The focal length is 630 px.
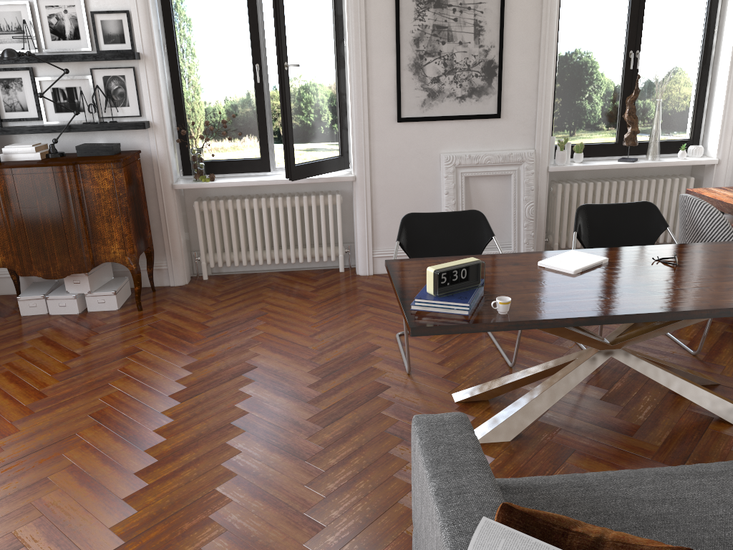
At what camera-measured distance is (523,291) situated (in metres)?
3.02

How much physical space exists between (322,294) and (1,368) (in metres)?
2.37

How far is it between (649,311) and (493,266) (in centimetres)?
90

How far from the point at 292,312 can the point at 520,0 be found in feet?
10.2

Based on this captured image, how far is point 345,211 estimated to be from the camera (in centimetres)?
597

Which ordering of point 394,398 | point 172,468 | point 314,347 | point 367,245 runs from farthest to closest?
point 367,245, point 314,347, point 394,398, point 172,468

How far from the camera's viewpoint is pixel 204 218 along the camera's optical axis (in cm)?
582

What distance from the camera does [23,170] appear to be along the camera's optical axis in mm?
4589

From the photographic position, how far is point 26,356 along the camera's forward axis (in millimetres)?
4320

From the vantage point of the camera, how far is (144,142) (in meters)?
5.26

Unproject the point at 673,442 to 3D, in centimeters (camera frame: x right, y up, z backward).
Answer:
(150, -75, -311)

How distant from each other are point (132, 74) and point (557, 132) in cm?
369

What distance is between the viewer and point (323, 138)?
5.39m

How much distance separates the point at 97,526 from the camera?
2673mm

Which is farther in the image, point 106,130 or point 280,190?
point 280,190

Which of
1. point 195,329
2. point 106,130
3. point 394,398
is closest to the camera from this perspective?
point 394,398

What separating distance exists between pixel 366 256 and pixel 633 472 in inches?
144

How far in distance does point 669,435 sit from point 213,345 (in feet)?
9.42

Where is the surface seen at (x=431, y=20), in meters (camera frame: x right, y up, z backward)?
(0.52, 2.16, -5.11)

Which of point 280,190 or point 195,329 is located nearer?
point 195,329

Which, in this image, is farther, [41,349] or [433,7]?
[433,7]

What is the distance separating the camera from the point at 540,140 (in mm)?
5481

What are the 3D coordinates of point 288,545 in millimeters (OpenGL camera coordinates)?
(-312, -1020, -2526)
